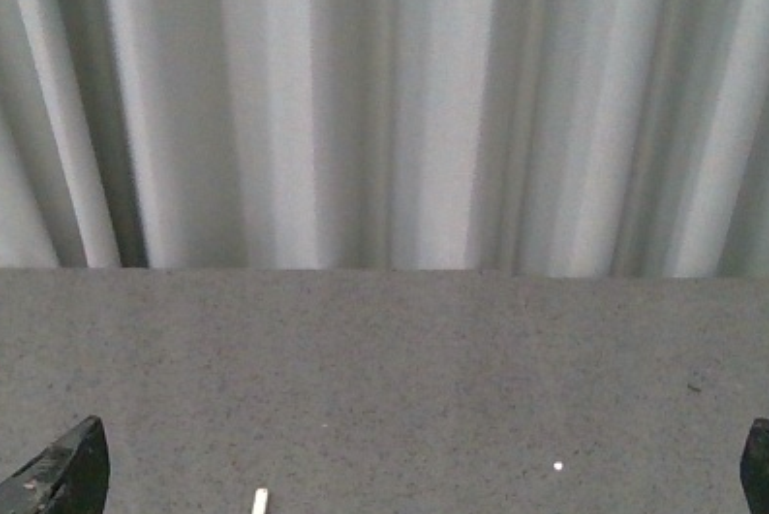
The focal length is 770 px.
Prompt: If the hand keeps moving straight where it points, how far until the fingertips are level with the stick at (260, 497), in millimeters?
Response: 255

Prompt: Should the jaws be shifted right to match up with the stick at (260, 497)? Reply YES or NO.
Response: NO

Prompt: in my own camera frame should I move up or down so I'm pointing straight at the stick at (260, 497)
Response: down

